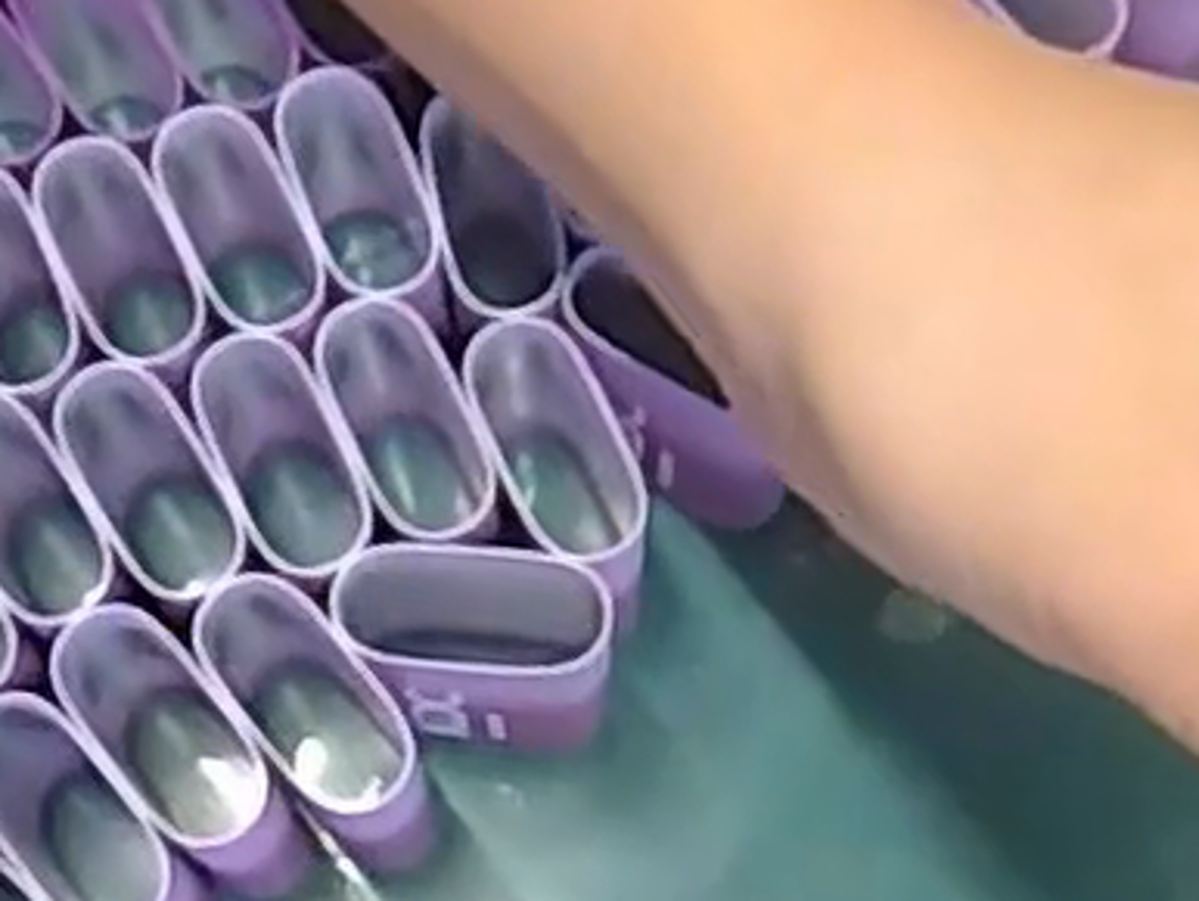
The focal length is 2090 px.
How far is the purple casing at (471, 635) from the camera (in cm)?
27.7
